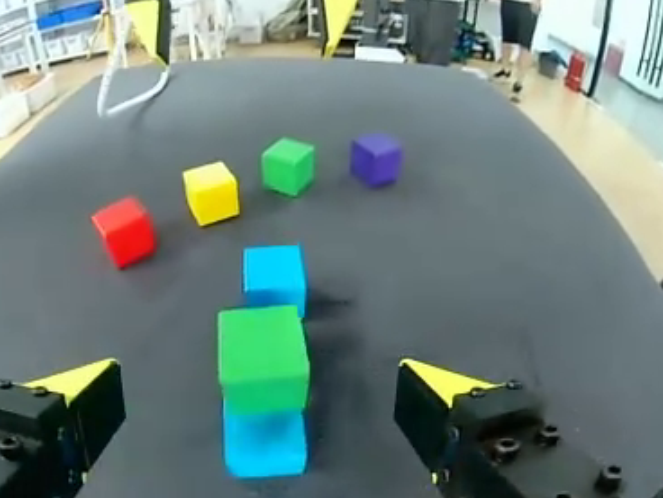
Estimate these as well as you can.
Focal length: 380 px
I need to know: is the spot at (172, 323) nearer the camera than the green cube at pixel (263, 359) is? no
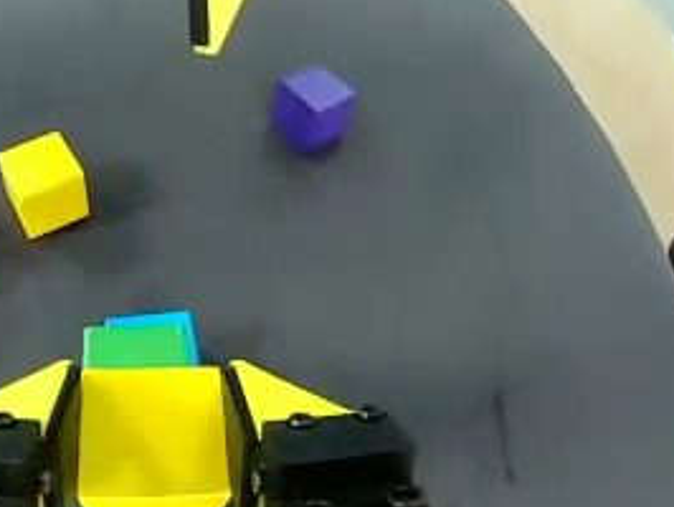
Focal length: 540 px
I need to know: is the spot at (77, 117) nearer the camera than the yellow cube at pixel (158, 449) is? no
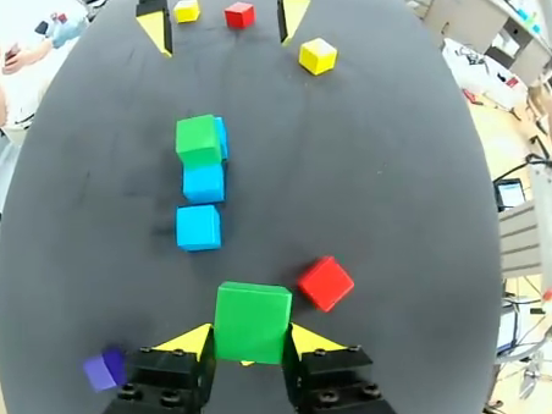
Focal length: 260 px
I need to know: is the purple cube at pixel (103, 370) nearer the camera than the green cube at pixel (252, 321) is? no
